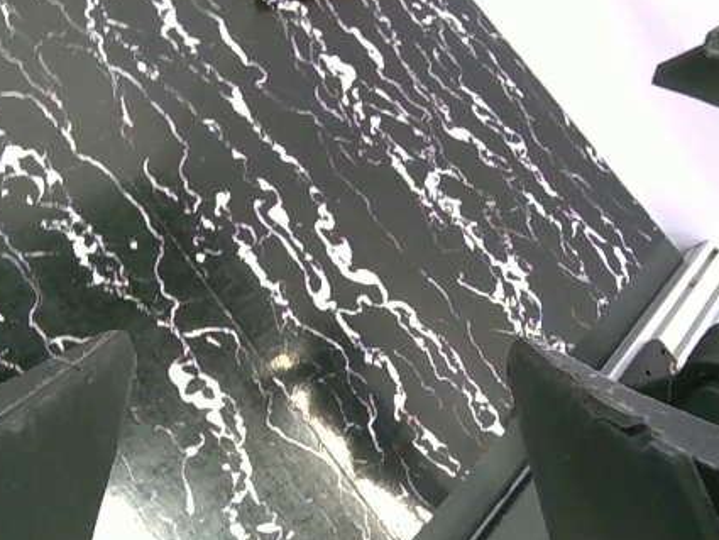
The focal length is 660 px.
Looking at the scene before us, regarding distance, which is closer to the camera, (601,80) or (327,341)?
(327,341)

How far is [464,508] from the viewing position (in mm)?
511

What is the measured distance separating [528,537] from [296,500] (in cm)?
19.9

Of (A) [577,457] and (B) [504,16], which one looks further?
(B) [504,16]

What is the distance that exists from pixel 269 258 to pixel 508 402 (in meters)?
0.24

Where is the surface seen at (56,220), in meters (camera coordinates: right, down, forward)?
(-0.208, -0.034, 0.443)

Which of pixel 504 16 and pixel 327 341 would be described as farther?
pixel 504 16

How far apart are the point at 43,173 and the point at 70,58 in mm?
108

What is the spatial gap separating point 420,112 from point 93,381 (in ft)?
1.92

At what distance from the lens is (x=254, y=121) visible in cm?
56.3

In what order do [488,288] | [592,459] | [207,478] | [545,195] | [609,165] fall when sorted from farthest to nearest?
[609,165], [545,195], [488,288], [207,478], [592,459]

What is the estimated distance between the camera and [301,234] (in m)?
0.54

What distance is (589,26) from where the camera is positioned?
2.578 feet

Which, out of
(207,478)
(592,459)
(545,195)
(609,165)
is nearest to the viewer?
(592,459)

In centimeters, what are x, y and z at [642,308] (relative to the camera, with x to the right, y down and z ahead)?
(30.8, 4.2, 73.2)

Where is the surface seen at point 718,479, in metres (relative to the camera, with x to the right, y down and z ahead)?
(0.041, 0.024, 0.076)

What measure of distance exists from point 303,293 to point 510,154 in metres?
0.32

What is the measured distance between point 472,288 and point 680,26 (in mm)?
393

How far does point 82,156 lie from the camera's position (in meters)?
0.47

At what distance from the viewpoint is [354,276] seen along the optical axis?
546 mm

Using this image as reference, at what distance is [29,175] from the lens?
44.7 centimetres

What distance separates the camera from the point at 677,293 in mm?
757

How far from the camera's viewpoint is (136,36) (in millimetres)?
539
